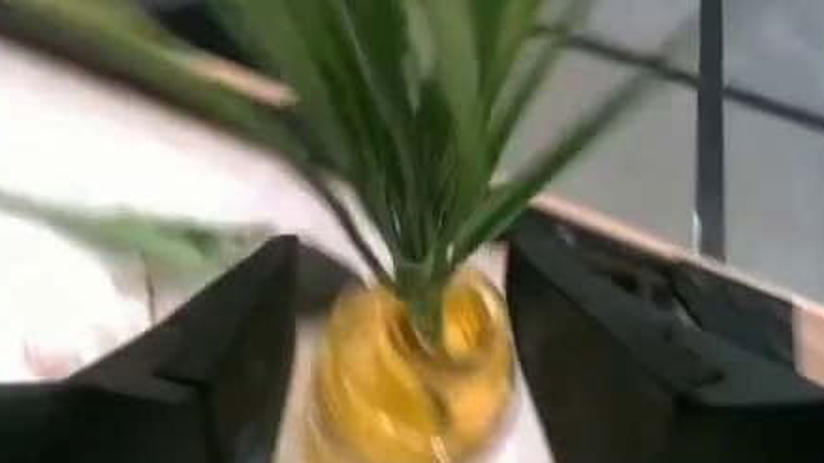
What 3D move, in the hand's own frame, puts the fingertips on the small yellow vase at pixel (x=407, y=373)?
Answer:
Right 0.2 in; down 2.1 in; forward 1.3 in
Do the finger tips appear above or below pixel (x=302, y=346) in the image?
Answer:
Above
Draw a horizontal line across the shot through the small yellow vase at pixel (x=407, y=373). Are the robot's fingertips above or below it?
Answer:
Above
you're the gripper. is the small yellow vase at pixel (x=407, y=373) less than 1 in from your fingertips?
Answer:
No
